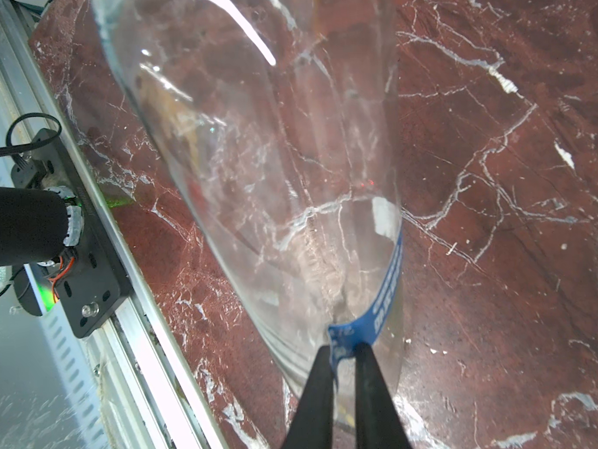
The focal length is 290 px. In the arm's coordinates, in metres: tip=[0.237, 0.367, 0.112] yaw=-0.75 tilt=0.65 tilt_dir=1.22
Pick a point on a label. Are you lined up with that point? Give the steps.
Label: pixel (362, 330)
Spot straight below the gripper: (388, 295)
Gap right in the image ≈ 0.007 m, after correcting for the viewing angle (in raw pixels, the point is left of the landing spot)
Gap up in the image ≈ 0.010 m, after correcting for the viewing angle (in raw pixels, the point is below the landing spot)
Image right, in the arm's axes = (cos(yaw), sin(yaw)) = (cos(-0.75), sin(-0.75)) = (0.732, -0.682)
Image up, in the arm's axes = (-sin(yaw), cos(yaw)) = (0.682, 0.732)
Move = gap right × image right + gap up × image up = 0.007 × (0.732, -0.682) + 0.010 × (0.682, 0.732) = (0.012, 0.003) m
New position = tip + move = (0.237, 0.367) + (0.012, 0.003) = (0.249, 0.370) m
Distance to move = √(0.012² + 0.003²) = 0.012 m
Lined up (within 0.02 m)? 0.012 < 0.02, so yes
